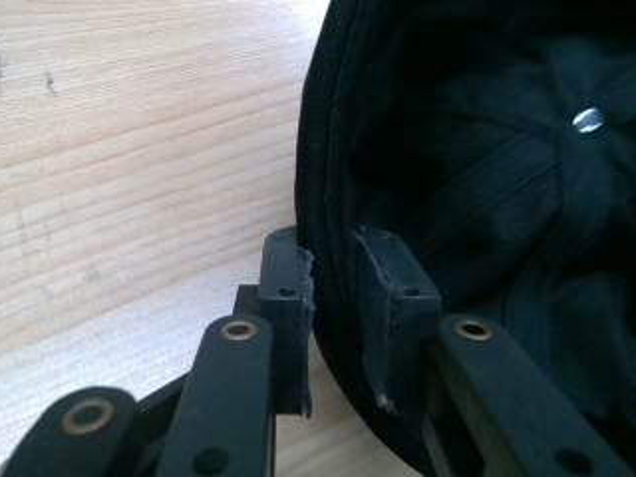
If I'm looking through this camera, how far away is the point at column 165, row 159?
Its depth is about 172 mm.
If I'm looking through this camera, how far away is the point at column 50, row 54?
Its depth is about 189 mm.
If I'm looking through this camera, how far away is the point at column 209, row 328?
Its depth is about 70 mm.
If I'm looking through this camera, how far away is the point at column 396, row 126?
Its depth is about 136 mm.
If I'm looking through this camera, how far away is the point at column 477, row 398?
Its depth is about 58 mm.
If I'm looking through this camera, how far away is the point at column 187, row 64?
Its depth is about 198 mm.
